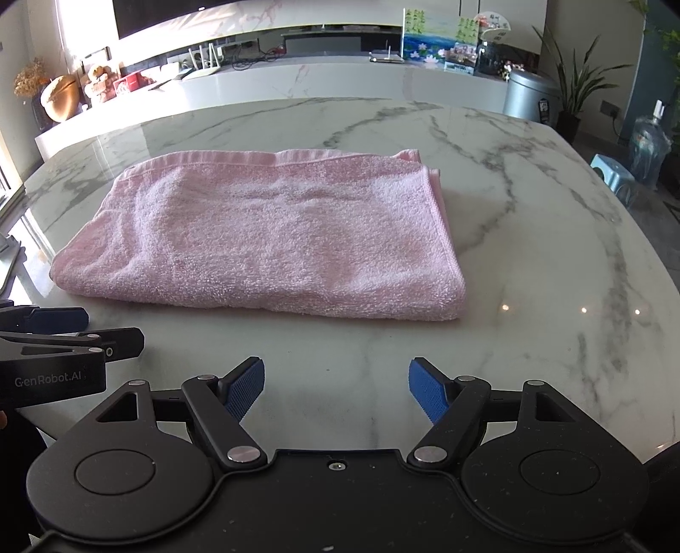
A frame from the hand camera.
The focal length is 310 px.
Query: What's the distance to pixel (410, 44) from the camera position?
[A] 183.8 cm
[B] 57.4 cm
[C] 124.7 cm
[D] 84.6 cm
Result: [C] 124.7 cm
Query: How much distance separates the camera from the table seen at (531, 238)?
[A] 24.6 cm
[B] 5.4 cm
[C] 11.5 cm
[D] 52.5 cm
Result: [A] 24.6 cm
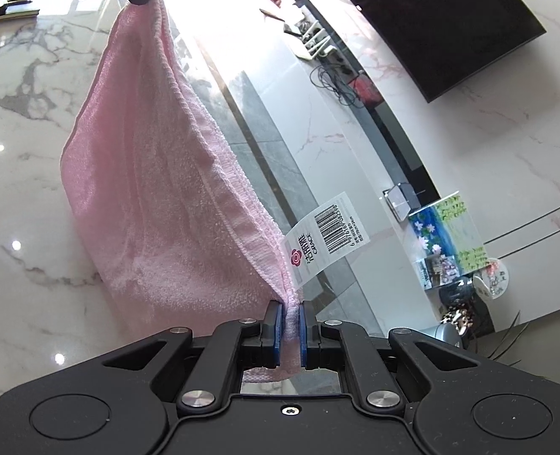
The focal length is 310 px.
Query: What's the distance to pixel (324, 336) from the camera position?
[A] 19.4 cm
[B] 10.0 cm
Result: [B] 10.0 cm
Query: How much distance separates the camera from pixel (500, 103)?
[A] 109.9 cm
[B] 44.2 cm
[C] 69.7 cm
Result: [A] 109.9 cm
